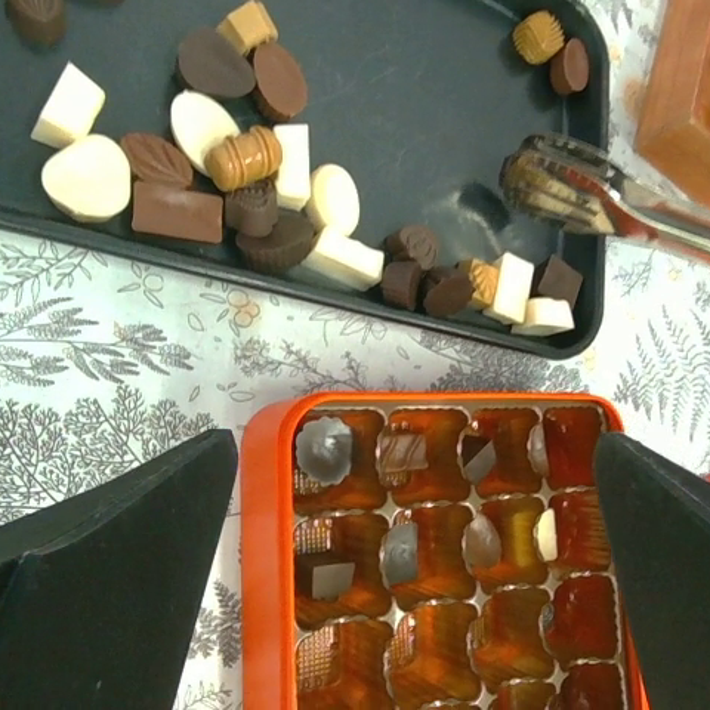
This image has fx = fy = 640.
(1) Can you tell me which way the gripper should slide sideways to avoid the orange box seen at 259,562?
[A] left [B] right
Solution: [B]
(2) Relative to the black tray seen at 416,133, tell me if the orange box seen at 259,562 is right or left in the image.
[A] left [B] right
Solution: [A]
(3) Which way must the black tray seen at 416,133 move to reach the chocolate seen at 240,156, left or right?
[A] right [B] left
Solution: [B]
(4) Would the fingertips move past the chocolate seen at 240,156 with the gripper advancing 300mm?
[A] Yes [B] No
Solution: [A]
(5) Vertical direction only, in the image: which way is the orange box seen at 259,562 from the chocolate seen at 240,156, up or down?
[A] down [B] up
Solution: [A]
